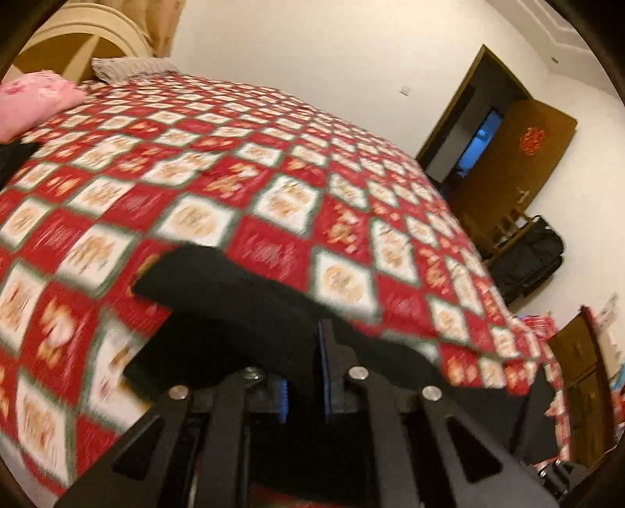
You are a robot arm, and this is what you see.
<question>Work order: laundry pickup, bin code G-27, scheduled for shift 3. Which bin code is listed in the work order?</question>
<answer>The bin code listed is G-27.</answer>
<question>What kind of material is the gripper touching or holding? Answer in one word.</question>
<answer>Fabric</answer>
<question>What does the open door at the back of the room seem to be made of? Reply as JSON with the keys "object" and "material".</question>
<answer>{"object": "door", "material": "wood"}</answer>
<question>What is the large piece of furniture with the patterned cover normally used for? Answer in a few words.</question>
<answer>Sleeping and resting</answer>
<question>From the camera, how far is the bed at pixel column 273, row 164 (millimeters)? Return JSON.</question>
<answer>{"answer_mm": 423}</answer>
